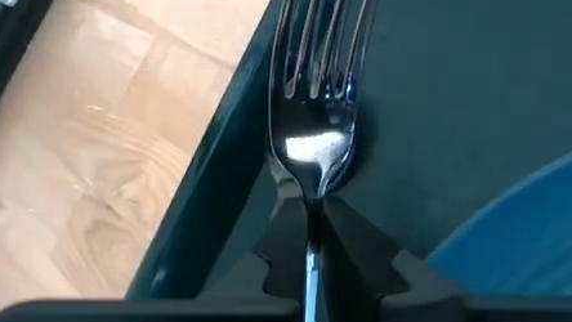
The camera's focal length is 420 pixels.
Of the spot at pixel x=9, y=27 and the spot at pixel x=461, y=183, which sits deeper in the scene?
the spot at pixel x=9, y=27
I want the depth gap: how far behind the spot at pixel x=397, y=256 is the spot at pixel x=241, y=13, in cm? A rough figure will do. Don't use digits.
thirteen centimetres
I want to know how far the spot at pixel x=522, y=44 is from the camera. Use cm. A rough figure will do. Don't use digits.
fourteen centimetres
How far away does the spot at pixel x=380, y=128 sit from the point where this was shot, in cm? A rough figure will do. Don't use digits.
sixteen centimetres
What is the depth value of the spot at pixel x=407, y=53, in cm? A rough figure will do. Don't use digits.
sixteen centimetres
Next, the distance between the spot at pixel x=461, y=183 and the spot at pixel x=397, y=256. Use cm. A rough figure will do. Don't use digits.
eight centimetres
